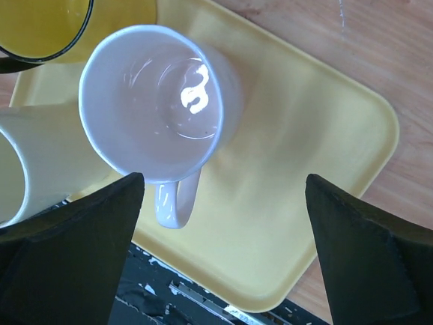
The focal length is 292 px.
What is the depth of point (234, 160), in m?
0.250
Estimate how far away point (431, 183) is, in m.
0.225
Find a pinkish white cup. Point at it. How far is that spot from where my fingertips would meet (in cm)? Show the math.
Where the fingertips would meet: pixel (223, 181), depth ≈ 14.9 cm
Pinkish white cup: pixel (156, 101), depth ≈ 24.4 cm
Ahead = object depth - fingertip depth = 24.4 - 14.9 = 9.5 cm
Right of the fingertips ≈ -6.0 cm
Down from the fingertips ≈ -5.5 cm
Straight-line distance = √(ahead² + right² + down²) = √(9.5² + (-6.0)² + (-5.5)²) = 12.5 cm
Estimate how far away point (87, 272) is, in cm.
9.4
